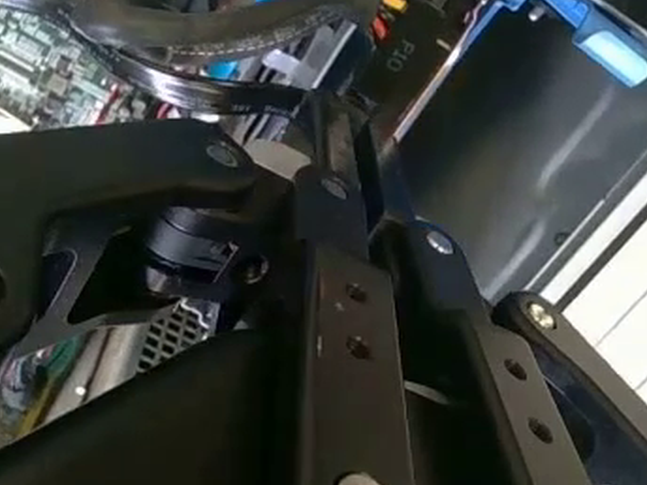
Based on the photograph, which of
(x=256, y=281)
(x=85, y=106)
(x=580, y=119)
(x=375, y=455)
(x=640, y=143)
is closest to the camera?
(x=375, y=455)

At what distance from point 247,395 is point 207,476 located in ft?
0.04

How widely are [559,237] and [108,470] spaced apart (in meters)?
0.14

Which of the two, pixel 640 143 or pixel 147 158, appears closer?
pixel 147 158

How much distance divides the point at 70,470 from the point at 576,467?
0.05m

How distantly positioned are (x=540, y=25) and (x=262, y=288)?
6.64 inches

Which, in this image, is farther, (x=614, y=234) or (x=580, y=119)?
(x=580, y=119)

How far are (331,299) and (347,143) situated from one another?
56 mm

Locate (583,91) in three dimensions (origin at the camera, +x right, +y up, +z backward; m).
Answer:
(0.072, 0.042, -0.202)

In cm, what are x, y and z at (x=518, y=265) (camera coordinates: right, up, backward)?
(5.0, -0.6, -19.4)

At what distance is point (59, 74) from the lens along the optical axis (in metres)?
0.29

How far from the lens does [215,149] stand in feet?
0.37

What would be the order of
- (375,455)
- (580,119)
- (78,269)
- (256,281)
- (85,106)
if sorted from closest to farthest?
(375,455) < (78,269) < (256,281) < (580,119) < (85,106)

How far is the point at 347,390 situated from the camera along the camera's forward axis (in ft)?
0.26

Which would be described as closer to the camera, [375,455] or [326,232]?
[375,455]

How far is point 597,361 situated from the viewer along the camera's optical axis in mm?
114

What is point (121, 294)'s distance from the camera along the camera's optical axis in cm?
10.5

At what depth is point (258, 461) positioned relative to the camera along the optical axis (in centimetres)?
7.7

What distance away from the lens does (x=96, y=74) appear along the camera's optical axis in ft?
0.96

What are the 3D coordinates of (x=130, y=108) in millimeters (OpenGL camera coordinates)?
(-79, 55, -300)

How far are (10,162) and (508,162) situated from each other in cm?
16.2

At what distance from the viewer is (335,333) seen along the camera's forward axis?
0.09m

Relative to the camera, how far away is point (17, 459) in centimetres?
6.5
